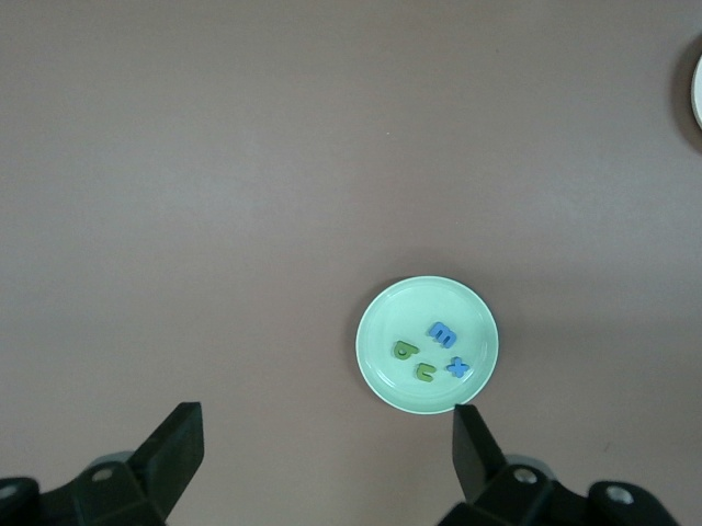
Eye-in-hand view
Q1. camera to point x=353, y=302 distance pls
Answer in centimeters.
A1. It's about 62.0 cm away.

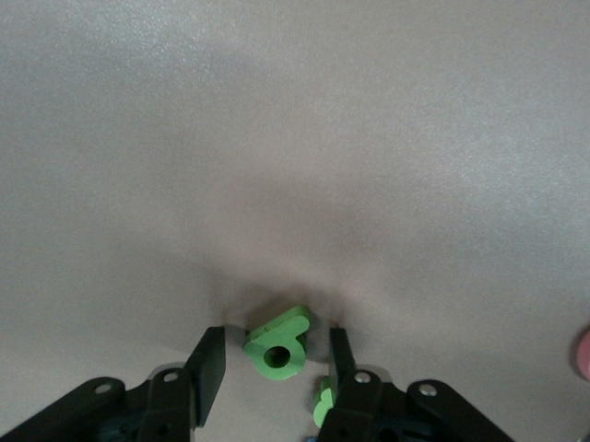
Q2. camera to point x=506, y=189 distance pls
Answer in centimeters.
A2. It's about 13.8 cm away.

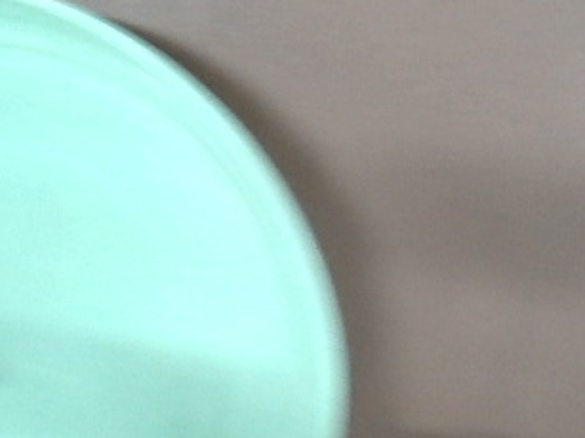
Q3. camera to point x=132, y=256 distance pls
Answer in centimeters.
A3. It's about 20.8 cm away.

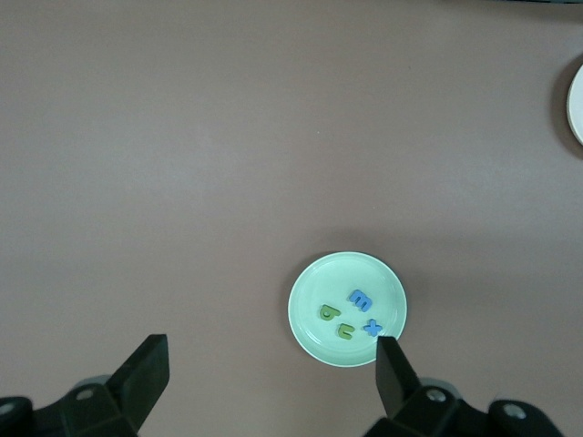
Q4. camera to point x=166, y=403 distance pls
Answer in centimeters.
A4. It's about 63.4 cm away.

